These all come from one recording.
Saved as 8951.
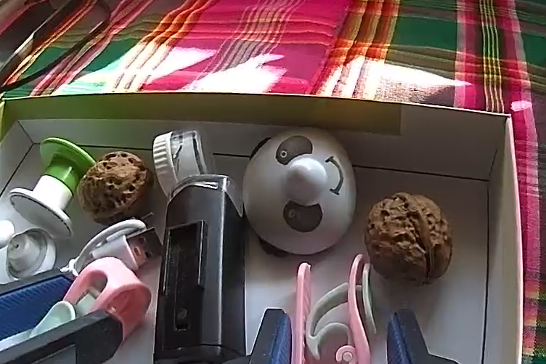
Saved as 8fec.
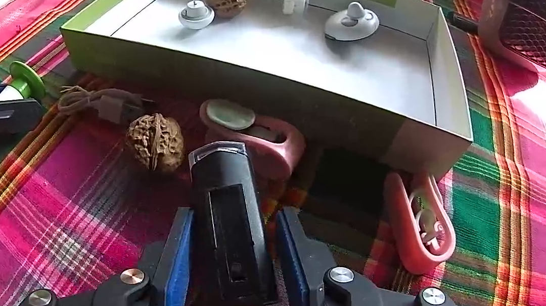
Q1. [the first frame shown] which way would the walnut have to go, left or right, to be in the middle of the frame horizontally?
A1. left

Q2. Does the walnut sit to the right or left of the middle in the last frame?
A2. left

